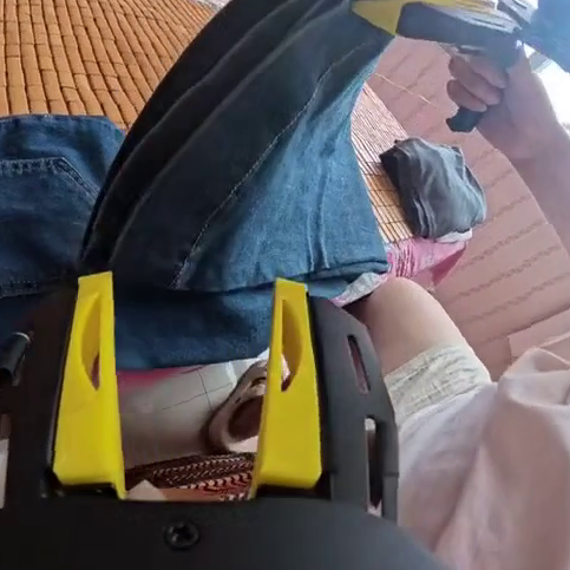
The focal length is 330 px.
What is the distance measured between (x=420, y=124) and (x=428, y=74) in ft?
1.214

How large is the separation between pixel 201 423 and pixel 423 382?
820mm

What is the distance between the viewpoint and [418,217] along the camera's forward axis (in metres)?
0.961

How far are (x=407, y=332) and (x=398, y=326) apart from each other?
28 millimetres

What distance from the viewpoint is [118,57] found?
542mm

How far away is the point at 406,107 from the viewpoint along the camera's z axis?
207.8 cm

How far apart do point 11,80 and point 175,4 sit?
773 mm

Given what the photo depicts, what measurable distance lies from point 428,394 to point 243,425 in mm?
705

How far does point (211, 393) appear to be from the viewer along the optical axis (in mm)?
1142

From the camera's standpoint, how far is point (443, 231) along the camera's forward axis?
0.994 m

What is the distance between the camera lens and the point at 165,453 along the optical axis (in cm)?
94.1

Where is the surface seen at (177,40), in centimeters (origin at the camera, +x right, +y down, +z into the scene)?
(-24.7, -65.5, 70.7)

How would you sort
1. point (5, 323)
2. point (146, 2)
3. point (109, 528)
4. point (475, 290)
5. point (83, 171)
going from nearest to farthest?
1. point (109, 528)
2. point (5, 323)
3. point (83, 171)
4. point (146, 2)
5. point (475, 290)

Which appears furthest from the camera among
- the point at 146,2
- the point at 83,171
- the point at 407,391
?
the point at 146,2

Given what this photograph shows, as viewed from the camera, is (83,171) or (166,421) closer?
(83,171)

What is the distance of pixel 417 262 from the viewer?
98.5 cm

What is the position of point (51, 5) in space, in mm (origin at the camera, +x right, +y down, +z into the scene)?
(-512, -694, 482)

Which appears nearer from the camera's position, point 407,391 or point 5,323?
point 5,323

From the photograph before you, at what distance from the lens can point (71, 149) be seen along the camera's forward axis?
35.2 cm

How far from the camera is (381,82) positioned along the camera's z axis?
212.6 cm

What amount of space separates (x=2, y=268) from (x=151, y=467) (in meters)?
0.742

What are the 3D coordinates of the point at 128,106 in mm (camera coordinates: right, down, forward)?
(-265, -323, 492)

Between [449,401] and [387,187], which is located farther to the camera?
[387,187]
